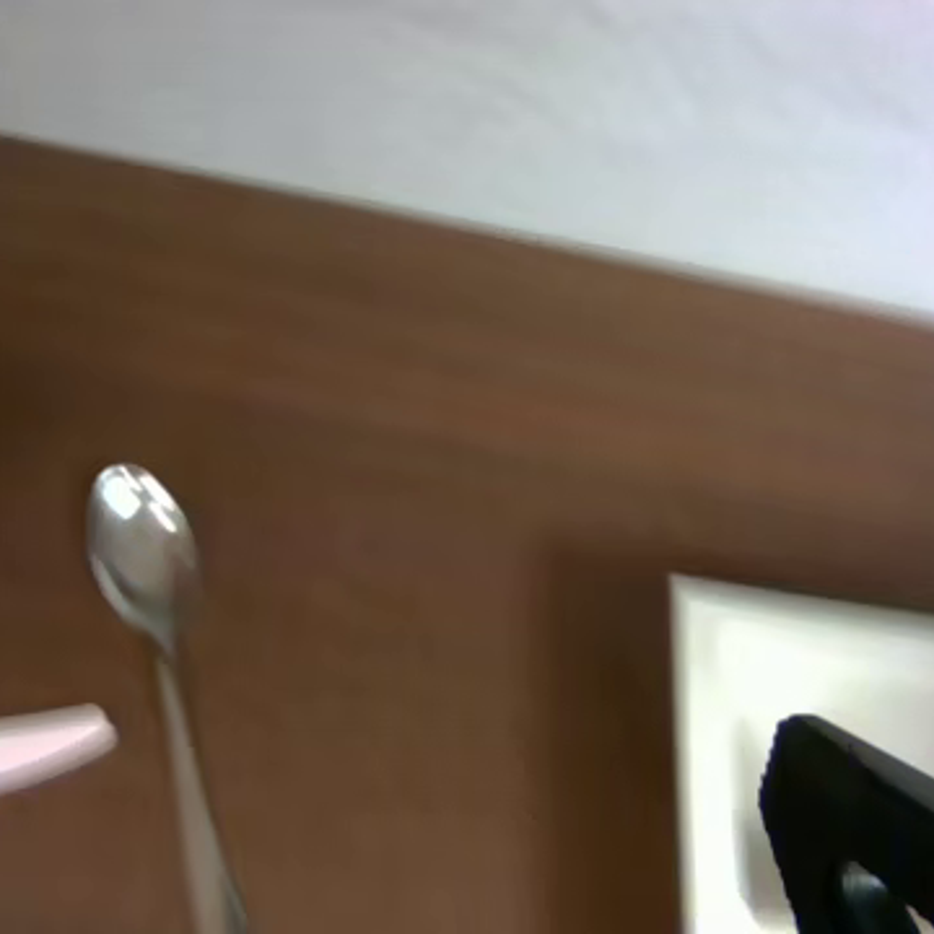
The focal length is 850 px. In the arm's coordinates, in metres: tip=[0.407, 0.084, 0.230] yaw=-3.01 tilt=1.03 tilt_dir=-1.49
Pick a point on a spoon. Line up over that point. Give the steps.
Spoon: at (143, 553)
Spot straight below the gripper: (310, 928)
Gap right in the picture ≈ -0.075 m
Gap up in the picture ≈ 0.134 m
Picture right, in the arm's axes = (cos(yaw), sin(yaw)) = (cos(-3.01), sin(-3.01)) = (-0.991, -0.131)
Picture up, in the arm's axes = (-sin(yaw), cos(yaw)) = (0.131, -0.991)
Move = gap right × picture right + gap up × picture up = -0.075 × (-0.991, -0.131) + 0.134 × (0.131, -0.991) = (0.092, -0.123) m
Target = tip + move = (0.407, 0.084) + (0.092, -0.123) = (0.499, -0.039) m
Distance to move = √(0.092² + (-0.123)²) = 0.154 m
Lined up before the move (within 0.02 m)? 0.154 ≥ 0.02, so no
